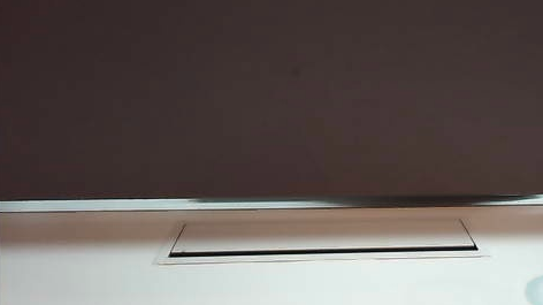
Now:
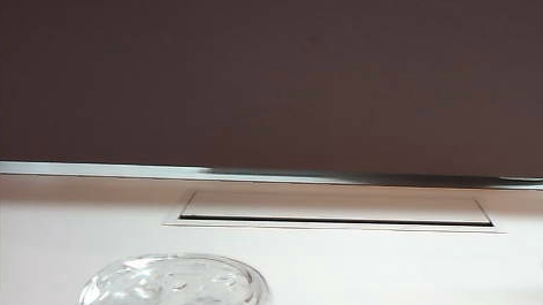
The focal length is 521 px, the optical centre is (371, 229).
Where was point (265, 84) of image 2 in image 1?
[249, 116]
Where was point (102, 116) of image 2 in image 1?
[90, 154]
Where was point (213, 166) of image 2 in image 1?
[203, 197]
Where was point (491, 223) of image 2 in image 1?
[476, 247]
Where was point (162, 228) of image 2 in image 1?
[153, 269]
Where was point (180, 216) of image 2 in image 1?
[170, 254]
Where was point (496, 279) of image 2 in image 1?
out of view
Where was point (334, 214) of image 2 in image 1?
[322, 244]
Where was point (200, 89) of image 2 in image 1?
[185, 123]
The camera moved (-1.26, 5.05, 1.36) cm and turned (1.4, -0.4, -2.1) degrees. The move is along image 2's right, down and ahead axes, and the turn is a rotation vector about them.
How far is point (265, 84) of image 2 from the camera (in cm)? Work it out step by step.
In image 1: (249, 116)
Lens distortion: small
Without the rotation = (249, 116) rotated by (-1.4, 0.4, 2.1) degrees = (257, 125)
Parallax in y = 125 - 84 = 41 px
Pixels from centre = 125 - 229 = -104 px
Depth = (focal length * move down - pixels from centre * move ahead) / parallax = (521 * 5.05 - (-104) * 1.36) / 41 = (2631.05 - (-141.44)) / 41 = 2772.49 / 41 = 67.6 cm
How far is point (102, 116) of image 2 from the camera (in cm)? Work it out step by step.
In image 1: (90, 154)
Lens distortion: small
Without the rotation = (90, 154) rotated by (-1.4, 0.4, 2.1) degrees = (98, 157)
Parallax in y = 157 - 116 = 41 px
Pixels from centre = 157 - 229 = -72 px
Depth = (focal length * move down - pixels from centre * move ahead) / parallax = (521 * 5.05 - (-72) * 1.36) / 41 = (2631.05 - (-97.92)) / 41 = 2728.97 / 41 = 66.6 cm
